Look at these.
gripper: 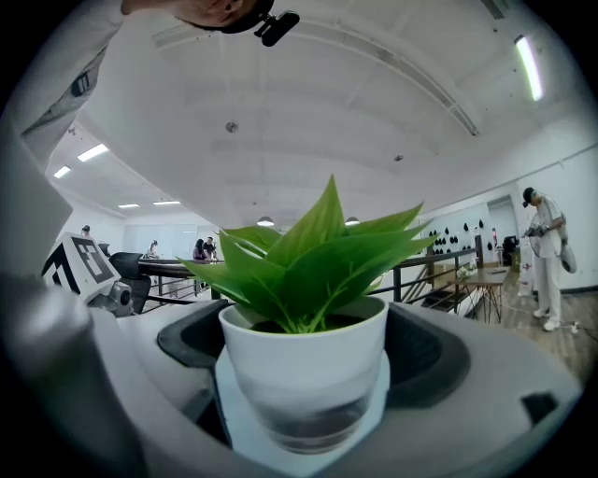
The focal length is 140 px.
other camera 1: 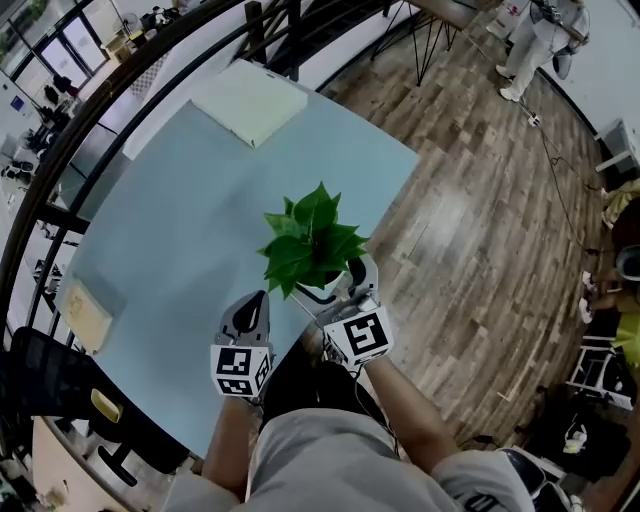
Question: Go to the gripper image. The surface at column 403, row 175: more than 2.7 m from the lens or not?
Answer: yep

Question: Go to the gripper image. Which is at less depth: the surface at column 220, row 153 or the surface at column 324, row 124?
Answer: the surface at column 324, row 124

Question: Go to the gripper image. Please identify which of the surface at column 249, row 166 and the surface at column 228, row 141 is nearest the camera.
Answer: the surface at column 228, row 141

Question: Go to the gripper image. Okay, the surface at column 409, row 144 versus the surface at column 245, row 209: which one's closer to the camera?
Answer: the surface at column 409, row 144

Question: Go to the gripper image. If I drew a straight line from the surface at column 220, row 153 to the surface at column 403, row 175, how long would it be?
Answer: 5.15 m

